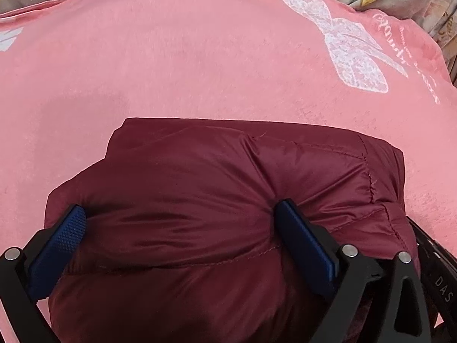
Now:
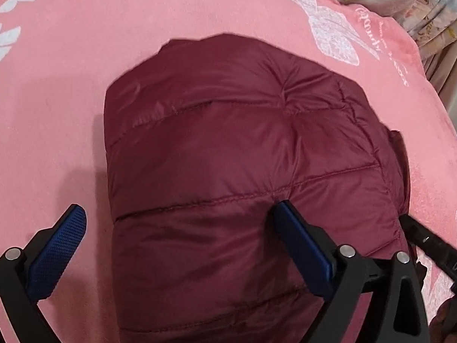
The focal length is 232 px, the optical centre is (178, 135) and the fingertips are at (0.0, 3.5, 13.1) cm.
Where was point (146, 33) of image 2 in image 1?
[115, 92]
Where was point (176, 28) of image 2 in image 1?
[153, 80]
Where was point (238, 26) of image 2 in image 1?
[234, 66]
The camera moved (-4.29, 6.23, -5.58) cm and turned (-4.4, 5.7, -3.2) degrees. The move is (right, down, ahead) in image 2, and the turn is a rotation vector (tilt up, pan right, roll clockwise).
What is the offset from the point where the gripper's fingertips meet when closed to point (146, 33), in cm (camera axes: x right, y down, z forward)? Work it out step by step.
Match in image 1: (115, 92)
Lens distortion: small
Corrected for the turn = (115, 92) rotated by (4.4, -5.7, 3.2) degrees = (91, 67)
Shift in x = 91 - 146 = -55 px
Pixels from centre = 91 - 178 = -87 px
Depth = (focal length * move right - pixels from centre * move ahead) / shift = (232 * (-4.29) - (-87) * (-5.58)) / (-55) = (-995.28 - 485.46) / (-55) = -1480.74 / (-55) = 26.9 cm
Right of the camera ≈ -4.1 cm
Down from the camera ≈ -12.8 cm
From the fingertips = (right, down, depth) - fingertips = (-4.1, -12.8, 26.9) - (0.0, 3.5, 13.1) = (-4.1, -16.3, 13.8) cm
Between the fingers? no
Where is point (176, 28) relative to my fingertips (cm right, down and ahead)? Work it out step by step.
Match in image 1: (153, 80)
Lens distortion: small
Corrected for the turn = (153, 80) rotated by (4.4, -5.7, 3.2) degrees = (132, 58)
Shift in x = 132 - 176 = -44 px
Pixels from centre = 132 - 178 = -46 px
Depth = (focal length * move right - pixels from centre * move ahead) / shift = (232 * (-4.29) - (-46) * (-5.58)) / (-44) = (-995.28 - 256.68) / (-44) = -1251.96 / (-44) = 28.5 cm
Right of the camera ≈ -0.3 cm
Down from the camera ≈ -14.1 cm
From the fingertips = (right, down, depth) - fingertips = (-0.3, -14.1, 28.5) - (0.0, 3.5, 13.1) = (-0.3, -17.6, 15.4) cm
Between the fingers? no
